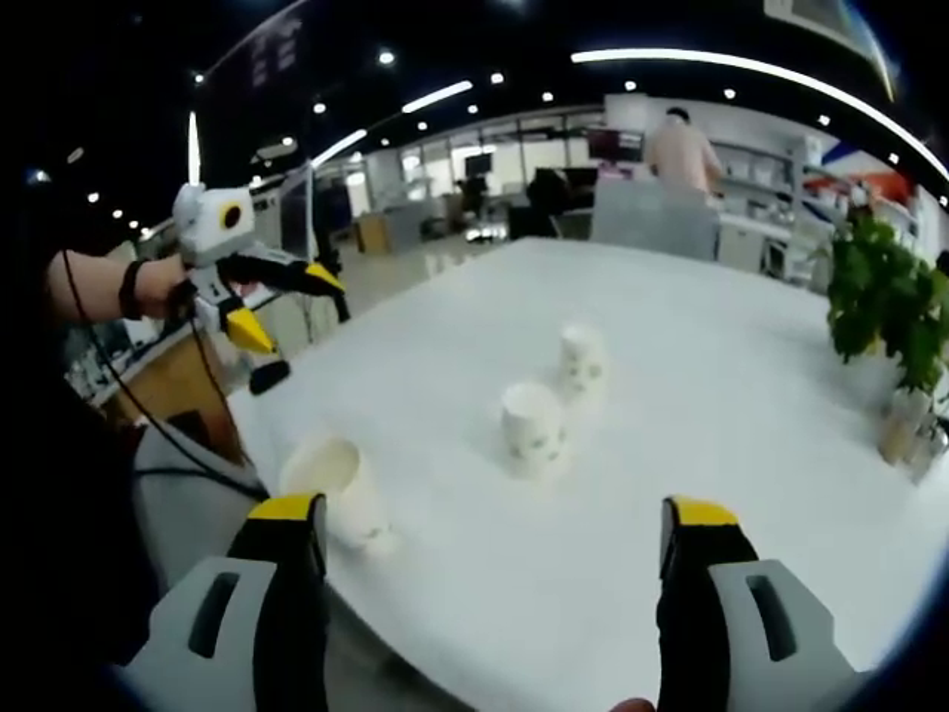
the paper cup at (584, 364) len = 8.8cm
the paper cup at (584, 364) breadth = 5.8cm
